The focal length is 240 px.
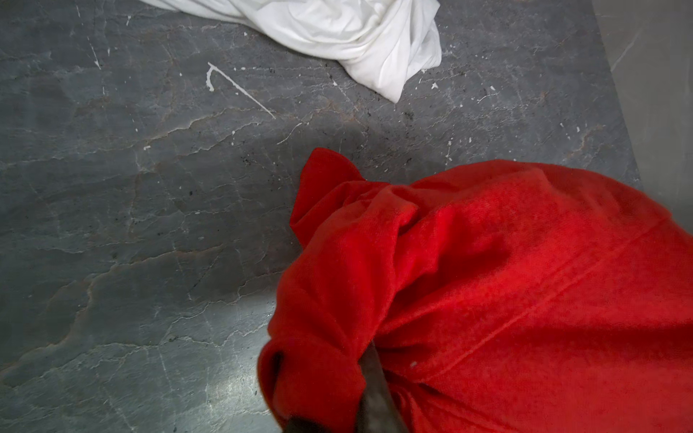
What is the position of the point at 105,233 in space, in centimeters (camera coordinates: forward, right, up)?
(16.9, -16.8, -1.8)

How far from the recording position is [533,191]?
8.7 centimetres

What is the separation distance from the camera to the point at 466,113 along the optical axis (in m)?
0.33

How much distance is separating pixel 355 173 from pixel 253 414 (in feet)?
0.65

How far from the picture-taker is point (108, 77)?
18.5 centimetres

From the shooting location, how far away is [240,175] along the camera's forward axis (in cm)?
20.8

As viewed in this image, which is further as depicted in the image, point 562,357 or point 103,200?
point 103,200

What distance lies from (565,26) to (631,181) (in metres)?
0.31

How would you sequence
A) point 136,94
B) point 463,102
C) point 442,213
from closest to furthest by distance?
1. point 442,213
2. point 136,94
3. point 463,102

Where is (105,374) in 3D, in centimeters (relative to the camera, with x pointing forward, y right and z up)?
(15.8, -15.6, -10.3)

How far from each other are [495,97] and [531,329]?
0.37 meters

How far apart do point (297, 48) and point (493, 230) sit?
8.63 inches

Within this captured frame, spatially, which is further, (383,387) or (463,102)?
(463,102)

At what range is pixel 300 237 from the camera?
0.675ft

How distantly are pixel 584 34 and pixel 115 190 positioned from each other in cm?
80.4

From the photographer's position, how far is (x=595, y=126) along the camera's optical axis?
452 mm

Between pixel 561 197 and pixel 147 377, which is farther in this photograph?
pixel 147 377

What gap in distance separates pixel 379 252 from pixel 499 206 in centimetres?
4.5

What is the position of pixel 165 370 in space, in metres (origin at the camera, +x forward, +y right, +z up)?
(0.169, -0.126, -0.107)

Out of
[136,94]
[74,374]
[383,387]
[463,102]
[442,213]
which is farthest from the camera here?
[463,102]

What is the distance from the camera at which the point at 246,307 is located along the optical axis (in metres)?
0.19

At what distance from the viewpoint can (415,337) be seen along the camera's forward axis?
0.268ft

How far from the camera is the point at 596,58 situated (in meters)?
0.50
